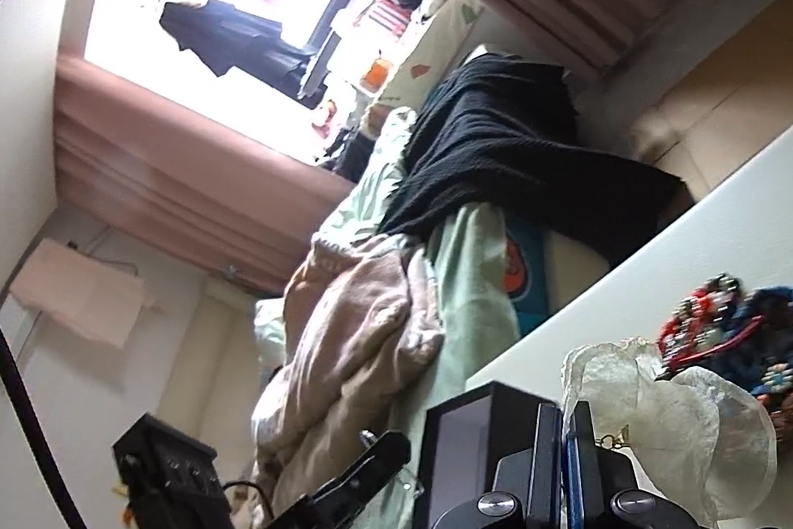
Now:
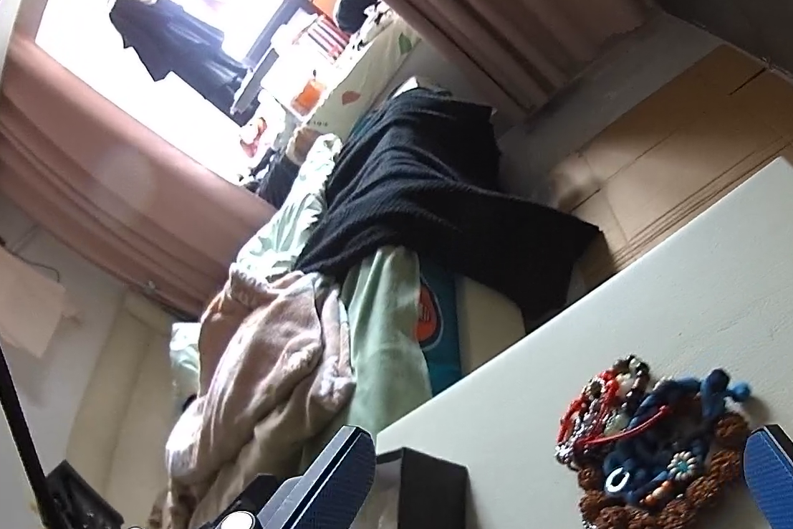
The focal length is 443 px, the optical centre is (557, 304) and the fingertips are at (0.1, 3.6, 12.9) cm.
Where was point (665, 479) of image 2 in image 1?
[761, 393]
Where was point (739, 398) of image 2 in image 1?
out of view
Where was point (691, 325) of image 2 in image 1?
[779, 242]
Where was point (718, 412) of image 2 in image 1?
out of view
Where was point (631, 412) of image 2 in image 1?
[725, 326]
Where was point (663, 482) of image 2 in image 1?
[760, 396]
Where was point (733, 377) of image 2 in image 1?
out of view
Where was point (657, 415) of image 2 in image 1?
[752, 326]
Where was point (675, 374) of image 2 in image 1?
[768, 285]
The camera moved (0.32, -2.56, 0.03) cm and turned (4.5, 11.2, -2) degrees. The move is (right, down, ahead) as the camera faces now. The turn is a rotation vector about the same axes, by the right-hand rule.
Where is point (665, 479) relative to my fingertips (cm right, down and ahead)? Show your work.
In image 1: (761, 393)
Lens distortion: too large to triangulate
Depth ~ 19.7 cm
Right of the camera ~ 5.2 cm
Down from the camera ~ 8.4 cm
From the fingertips = (right, down, depth) - fingertips = (5.2, 8.4, 19.7) - (0.1, 3.6, 12.9) = (5.1, 4.8, 6.8) cm
Is that point where the fingertips would close? no
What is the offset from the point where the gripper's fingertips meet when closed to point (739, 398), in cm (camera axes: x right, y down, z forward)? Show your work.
In image 1: out of view, so can't triangulate
Depth ~ 20.4 cm
Right of the camera ~ 9.1 cm
Down from the camera ~ 4.7 cm
From the fingertips = (right, down, depth) - fingertips = (9.1, 4.7, 20.4) - (0.1, 3.6, 12.9) = (9.0, 1.1, 7.5) cm
Is that point where the fingertips would close? no
